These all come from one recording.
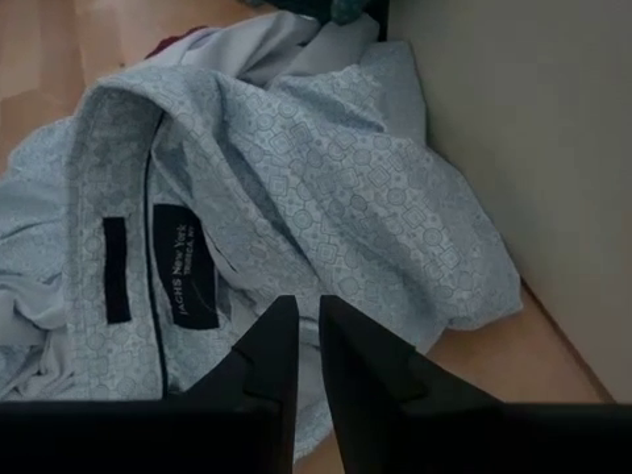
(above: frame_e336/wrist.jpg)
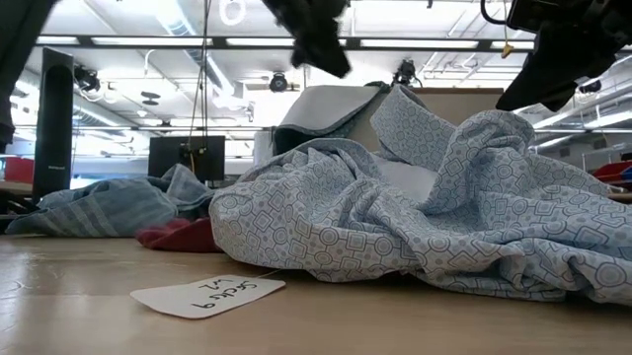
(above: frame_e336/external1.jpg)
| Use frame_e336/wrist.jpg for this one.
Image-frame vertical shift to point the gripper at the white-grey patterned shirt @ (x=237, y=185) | up |
